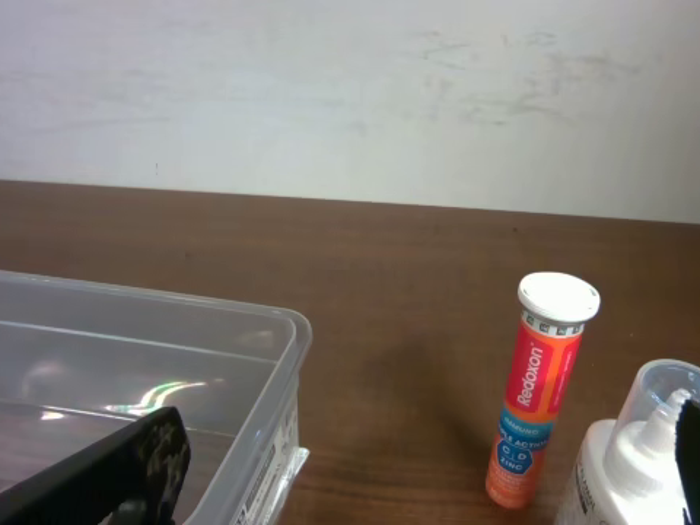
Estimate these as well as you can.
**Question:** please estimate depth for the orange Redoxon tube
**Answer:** Roughly 197 millimetres.

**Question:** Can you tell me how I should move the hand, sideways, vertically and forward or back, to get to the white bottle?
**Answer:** 74 millimetres to the right, 71 millimetres down, 45 millimetres forward.

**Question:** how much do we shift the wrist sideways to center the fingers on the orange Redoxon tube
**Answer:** 60 millimetres to the right.

